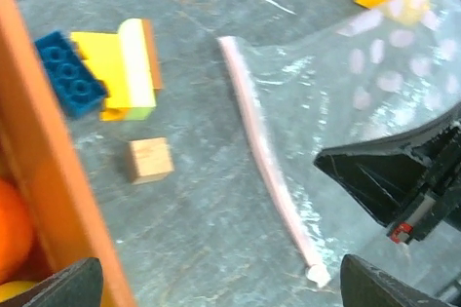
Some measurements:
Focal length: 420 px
How wide is the small wooden block near x=147, y=154 from the gripper's point of view?
About 35 millimeters.
How far is the small wooden block near x=147, y=154 from where the picture was taken?
About 340 millimeters.
